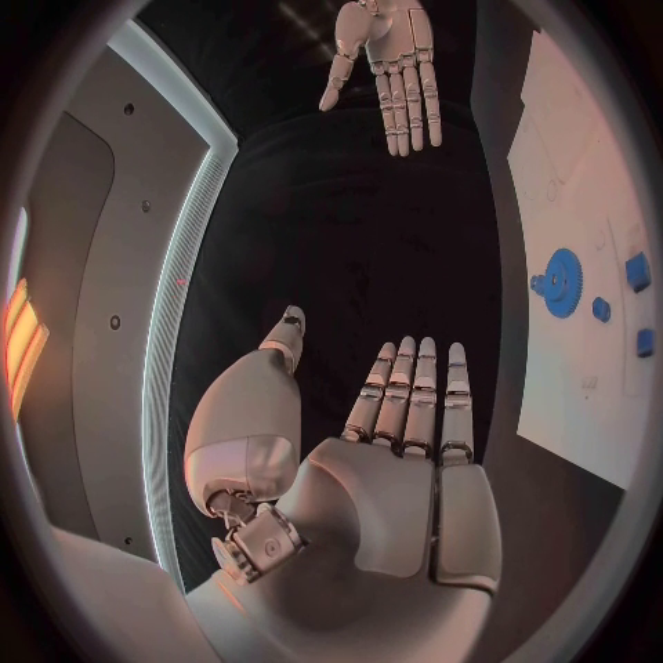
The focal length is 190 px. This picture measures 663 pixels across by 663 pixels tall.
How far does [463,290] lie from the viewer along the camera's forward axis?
1.563ft

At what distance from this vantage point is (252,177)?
0.922m

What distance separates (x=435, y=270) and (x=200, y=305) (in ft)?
3.623

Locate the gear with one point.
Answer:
(562, 283)

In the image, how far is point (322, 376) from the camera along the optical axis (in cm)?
59.1

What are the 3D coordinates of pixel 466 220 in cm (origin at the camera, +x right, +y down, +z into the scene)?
(44.1, -29.8, 48.9)

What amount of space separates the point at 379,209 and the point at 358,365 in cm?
45.4

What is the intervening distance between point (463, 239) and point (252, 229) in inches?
35.57

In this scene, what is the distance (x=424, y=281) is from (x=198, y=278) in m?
1.174

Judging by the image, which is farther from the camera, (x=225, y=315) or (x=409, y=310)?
(x=225, y=315)

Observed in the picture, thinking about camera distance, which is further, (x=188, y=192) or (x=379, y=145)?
(x=188, y=192)

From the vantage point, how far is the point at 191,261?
944 mm

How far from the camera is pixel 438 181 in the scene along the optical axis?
0.547 m

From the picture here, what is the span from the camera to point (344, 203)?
0.675 metres

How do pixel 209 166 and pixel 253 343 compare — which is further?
pixel 209 166

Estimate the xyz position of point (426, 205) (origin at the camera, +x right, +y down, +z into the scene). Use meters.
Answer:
(0.324, -0.357, 0.553)

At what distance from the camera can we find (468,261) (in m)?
0.478

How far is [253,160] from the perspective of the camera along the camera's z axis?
0.958 metres
